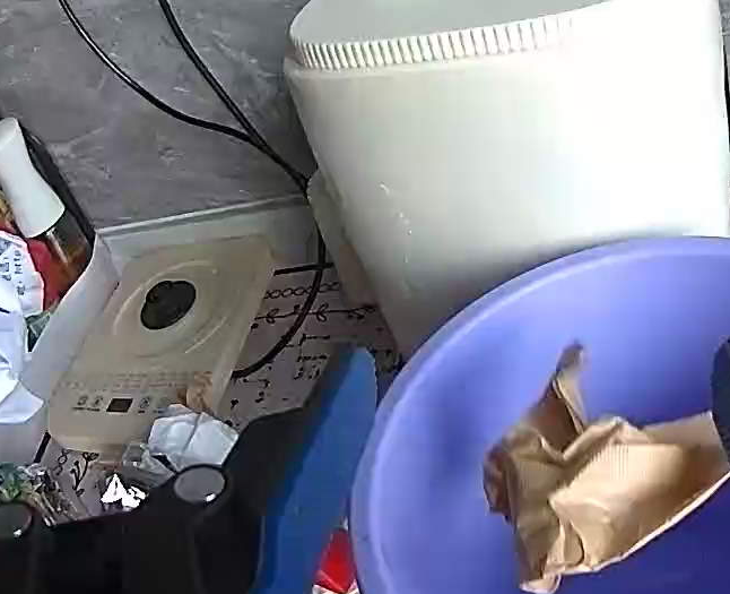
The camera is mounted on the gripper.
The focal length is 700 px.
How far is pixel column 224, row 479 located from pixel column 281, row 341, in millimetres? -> 463mm
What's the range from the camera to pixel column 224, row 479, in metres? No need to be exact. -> 0.09m
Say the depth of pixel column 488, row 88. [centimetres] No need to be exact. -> 25cm
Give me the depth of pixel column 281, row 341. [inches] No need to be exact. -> 22in
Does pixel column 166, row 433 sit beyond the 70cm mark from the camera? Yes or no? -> No
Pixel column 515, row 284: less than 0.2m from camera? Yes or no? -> No
